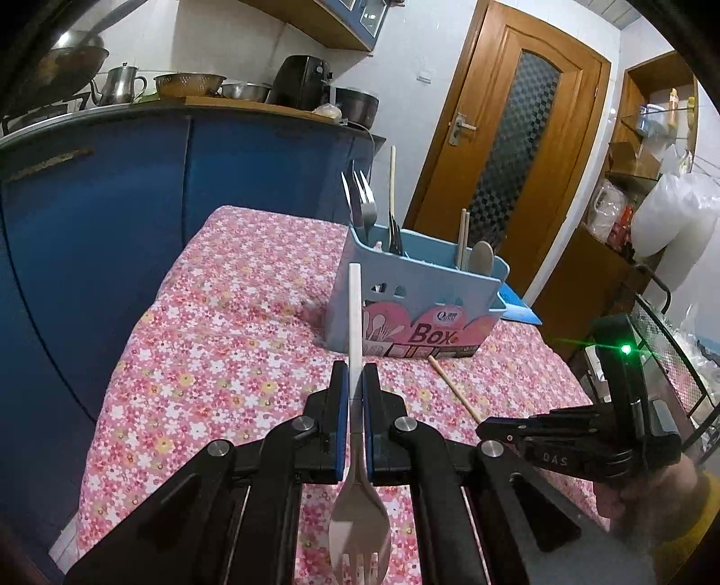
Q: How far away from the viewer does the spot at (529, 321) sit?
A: approximately 42.6 cm
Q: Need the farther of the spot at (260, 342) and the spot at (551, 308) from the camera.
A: the spot at (551, 308)
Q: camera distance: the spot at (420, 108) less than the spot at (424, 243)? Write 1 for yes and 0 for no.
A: 0
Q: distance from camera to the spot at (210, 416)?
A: approximately 16.6 cm
